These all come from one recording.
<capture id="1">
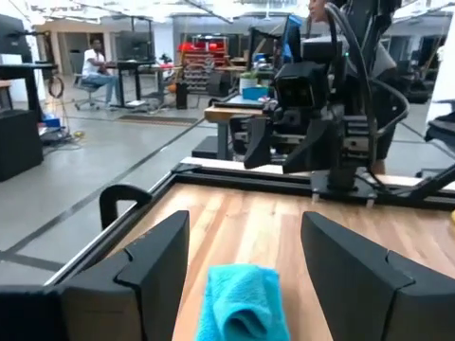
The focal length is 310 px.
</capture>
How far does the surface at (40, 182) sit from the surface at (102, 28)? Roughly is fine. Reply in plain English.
3.3 metres
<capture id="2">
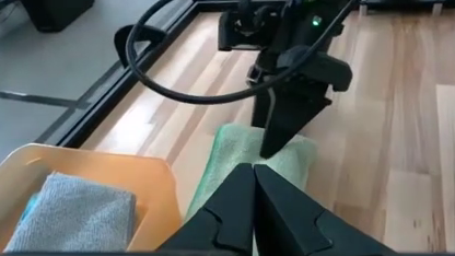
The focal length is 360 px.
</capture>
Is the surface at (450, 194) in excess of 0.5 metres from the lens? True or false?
false
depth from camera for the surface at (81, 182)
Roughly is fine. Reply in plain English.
Around 0.3 metres.
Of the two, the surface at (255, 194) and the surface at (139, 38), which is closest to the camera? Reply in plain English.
Should be the surface at (255, 194).
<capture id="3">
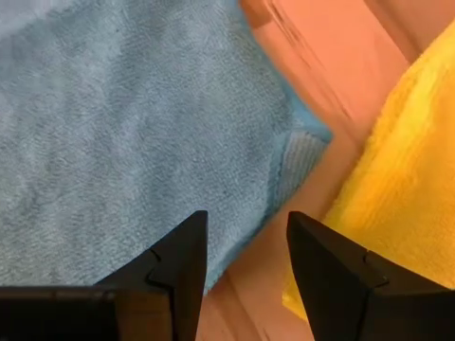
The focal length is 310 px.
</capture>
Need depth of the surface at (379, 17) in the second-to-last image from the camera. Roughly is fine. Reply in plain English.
It's 0.6 metres away.
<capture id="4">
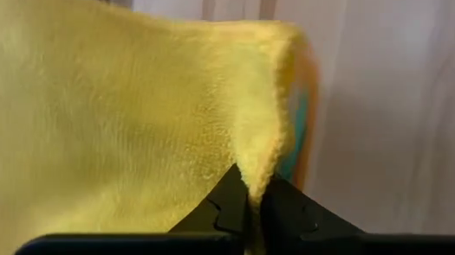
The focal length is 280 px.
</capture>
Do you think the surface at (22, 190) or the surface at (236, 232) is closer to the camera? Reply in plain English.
That's the surface at (236, 232).
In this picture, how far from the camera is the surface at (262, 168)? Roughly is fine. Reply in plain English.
Maybe 0.1 metres.
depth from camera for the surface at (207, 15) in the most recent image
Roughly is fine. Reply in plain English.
Roughly 0.2 metres from the viewpoint.
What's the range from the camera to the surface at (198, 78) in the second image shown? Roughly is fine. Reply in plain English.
About 0.5 metres from the camera.
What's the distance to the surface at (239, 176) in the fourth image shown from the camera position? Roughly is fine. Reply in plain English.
0.1 metres from the camera.
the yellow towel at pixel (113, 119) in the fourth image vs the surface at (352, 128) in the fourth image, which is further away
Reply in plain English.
The farther one is the surface at (352, 128) in the fourth image.
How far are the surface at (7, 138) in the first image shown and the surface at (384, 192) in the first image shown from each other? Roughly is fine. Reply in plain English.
Estimated: 3.1 metres.
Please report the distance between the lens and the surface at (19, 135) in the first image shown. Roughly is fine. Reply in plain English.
Looks like 2.8 metres.
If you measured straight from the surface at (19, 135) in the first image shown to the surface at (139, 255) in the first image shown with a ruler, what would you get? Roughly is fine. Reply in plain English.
Roughly 3.4 metres in a straight line.
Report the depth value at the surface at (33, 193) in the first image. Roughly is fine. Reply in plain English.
The camera is 2.5 metres from the surface at (33, 193) in the first image.
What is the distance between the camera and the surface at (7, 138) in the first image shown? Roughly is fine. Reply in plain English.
I'd estimate 2.7 metres.
